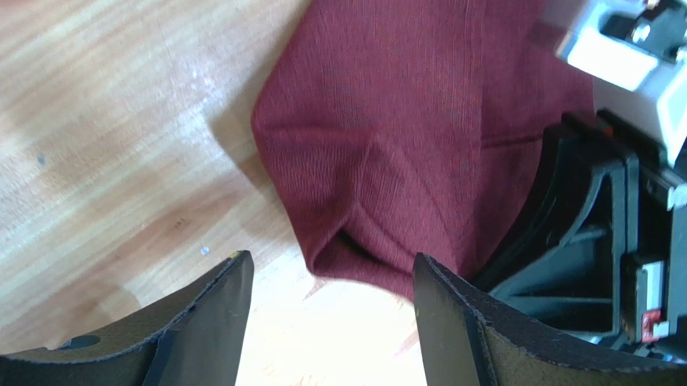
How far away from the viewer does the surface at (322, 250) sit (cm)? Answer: 18.5 centimetres
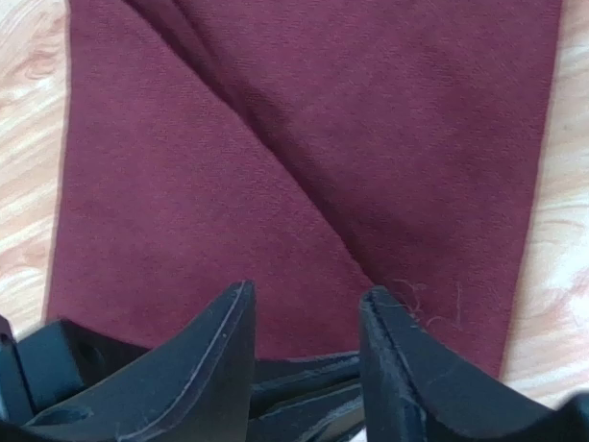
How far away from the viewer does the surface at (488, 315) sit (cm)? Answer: 24.7 centimetres
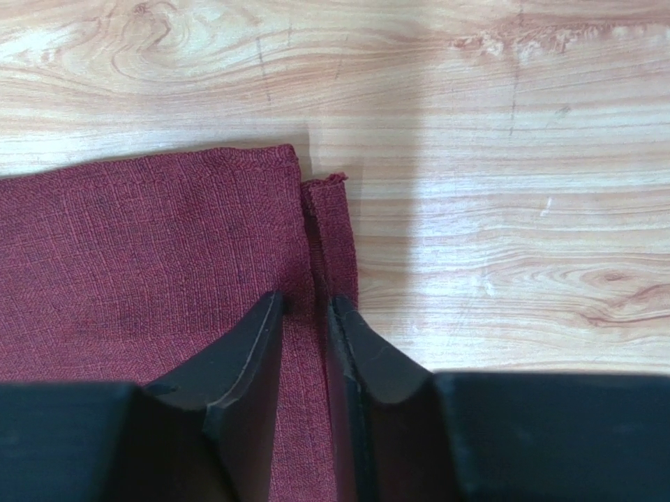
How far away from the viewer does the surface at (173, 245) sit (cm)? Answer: 14.7 centimetres
